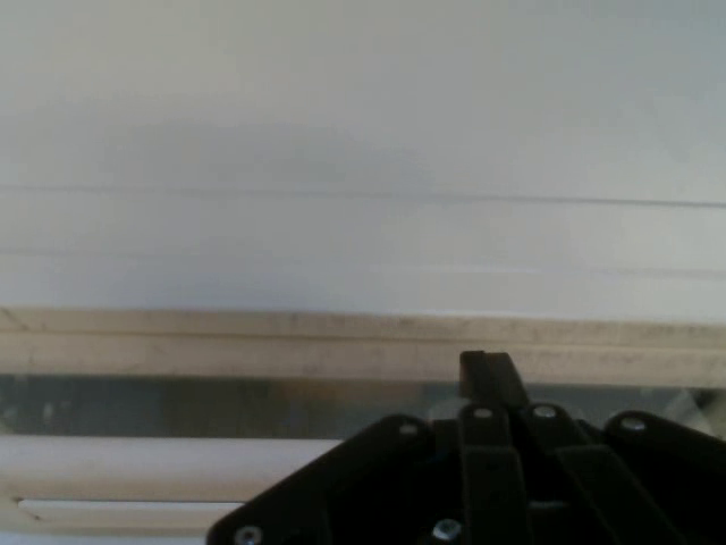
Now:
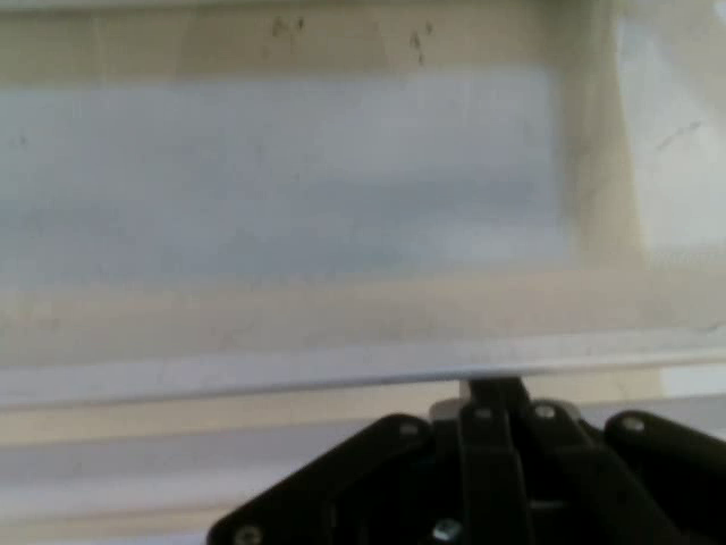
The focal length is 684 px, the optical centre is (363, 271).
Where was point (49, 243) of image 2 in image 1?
out of view
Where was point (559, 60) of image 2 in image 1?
out of view
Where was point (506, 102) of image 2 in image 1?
out of view
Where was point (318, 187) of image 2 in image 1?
out of view
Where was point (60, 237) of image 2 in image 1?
out of view
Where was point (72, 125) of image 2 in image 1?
out of view
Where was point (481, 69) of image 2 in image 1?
out of view
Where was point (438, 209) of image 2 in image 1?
out of view
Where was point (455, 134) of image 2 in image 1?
out of view
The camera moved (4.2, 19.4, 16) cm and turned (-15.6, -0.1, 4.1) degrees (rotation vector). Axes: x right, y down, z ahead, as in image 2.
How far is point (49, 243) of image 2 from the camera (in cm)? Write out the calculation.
In image 1: out of view, so can't triangulate
Depth by eye ≈ 32.3 cm
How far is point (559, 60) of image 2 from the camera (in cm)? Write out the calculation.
In image 1: out of view, so can't triangulate
Depth by eye ≈ 36.4 cm
